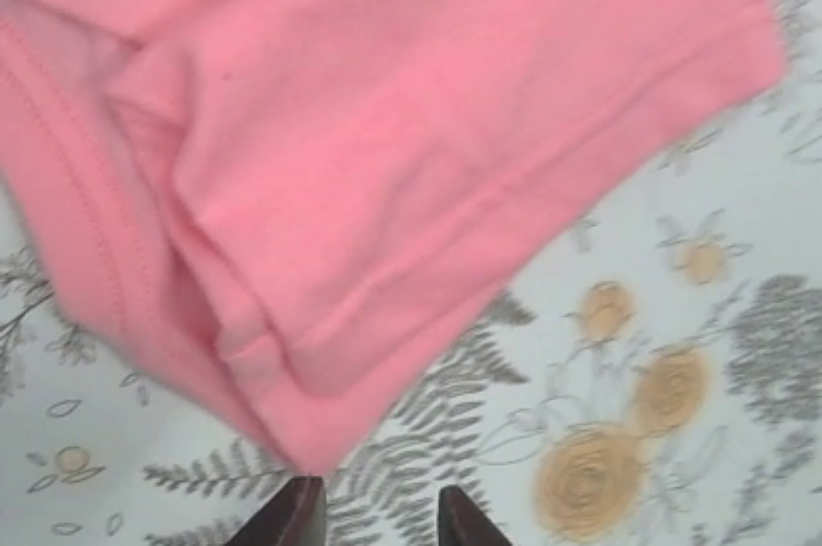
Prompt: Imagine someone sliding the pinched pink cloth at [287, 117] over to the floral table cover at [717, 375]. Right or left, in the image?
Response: right

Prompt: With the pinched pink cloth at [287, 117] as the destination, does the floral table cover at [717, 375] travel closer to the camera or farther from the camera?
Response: closer

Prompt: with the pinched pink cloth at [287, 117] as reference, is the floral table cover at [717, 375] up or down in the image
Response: down

